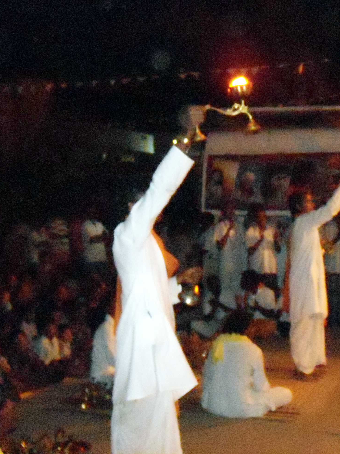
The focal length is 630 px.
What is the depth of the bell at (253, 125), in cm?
325.0
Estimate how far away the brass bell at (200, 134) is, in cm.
325.0
